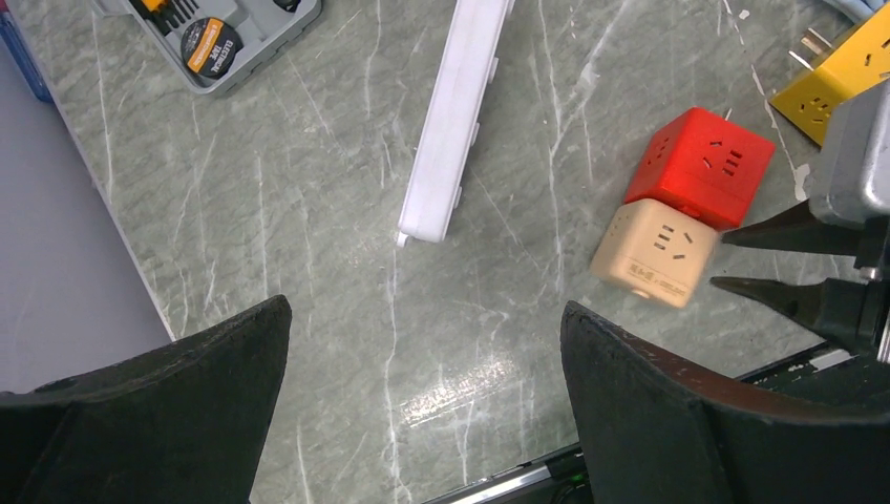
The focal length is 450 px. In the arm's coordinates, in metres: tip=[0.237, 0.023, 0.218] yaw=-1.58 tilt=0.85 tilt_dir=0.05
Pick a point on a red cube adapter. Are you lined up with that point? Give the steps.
Red cube adapter: pixel (705, 158)
Going straight down, the gripper lands at: (454, 266)
Gap right in the image ≈ 0.160 m
Gap up in the image ≈ 0.075 m
Image right, in the arm's axes = (cos(yaw), sin(yaw)) = (cos(-1.58), sin(-1.58)) = (-0.009, -1.000)
Image up, in the arm's axes = (-sin(yaw), cos(yaw)) = (1.000, -0.009)
Move = gap right * image right + gap up * image up = 0.160 * (-0.009, -1.000) + 0.075 * (1.000, -0.009) = (0.074, -0.161) m
Goal = tip + move = (0.237, 0.023) + (0.074, -0.161) = (0.311, -0.138) m
Distance to move = sqrt(0.074^2 + (-0.161)^2) = 0.177 m
Lined up (within 0.02 m)? 0.177 >= 0.02, so no
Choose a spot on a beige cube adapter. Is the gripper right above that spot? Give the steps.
Beige cube adapter: pixel (656, 246)
Going straight down, the gripper lands at: (454, 266)
Gap right in the image ≈ 0.134 m
Gap up in the image ≈ 0.019 m
Image right, in the arm's axes = (cos(yaw), sin(yaw)) = (cos(-1.58), sin(-1.58)) = (-0.009, -1.000)
Image up, in the arm's axes = (-sin(yaw), cos(yaw)) = (1.000, -0.009)
Move = gap right * image right + gap up * image up = 0.134 * (-0.009, -1.000) + 0.019 * (1.000, -0.009) = (0.018, -0.134) m
Goal = tip + move = (0.237, 0.023) + (0.018, -0.134) = (0.255, -0.111) m
Distance to move = sqrt(0.018^2 + (-0.134)^2) = 0.135 m
Lined up (within 0.02 m)? 0.135 >= 0.02, so no
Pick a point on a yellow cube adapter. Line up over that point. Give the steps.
Yellow cube adapter: pixel (851, 67)
Going straight down, the gripper lands at: (454, 266)
Gap right in the image ≈ 0.247 m
Gap up in the image ≈ 0.130 m
Image right, in the arm's axes = (cos(yaw), sin(yaw)) = (cos(-1.58), sin(-1.58)) = (-0.009, -1.000)
Image up, in the arm's axes = (-sin(yaw), cos(yaw)) = (1.000, -0.009)
Move = gap right * image right + gap up * image up = 0.247 * (-0.009, -1.000) + 0.130 * (1.000, -0.009) = (0.128, -0.248) m
Goal = tip + move = (0.237, 0.023) + (0.128, -0.248) = (0.365, -0.225) m
Distance to move = sqrt(0.128^2 + (-0.248)^2) = 0.279 m
Already lined up (within 0.02 m)? 0.279 >= 0.02, so no
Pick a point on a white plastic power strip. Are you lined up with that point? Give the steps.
White plastic power strip: pixel (468, 67)
Going straight down, the gripper lands at: (454, 266)
Gap right in the image ≈ 0.011 m
Gap up in the image ≈ 0.125 m
Image right, in the arm's axes = (cos(yaw), sin(yaw)) = (cos(-1.58), sin(-1.58)) = (-0.009, -1.000)
Image up, in the arm's axes = (-sin(yaw), cos(yaw)) = (1.000, -0.009)
Move = gap right * image right + gap up * image up = 0.011 * (-0.009, -1.000) + 0.125 * (1.000, -0.009) = (0.125, -0.012) m
Goal = tip + move = (0.237, 0.023) + (0.125, -0.012) = (0.362, 0.011) m
Distance to move = sqrt(0.125^2 + (-0.012)^2) = 0.126 m
Lined up (within 0.02 m)? 0.126 >= 0.02, so no
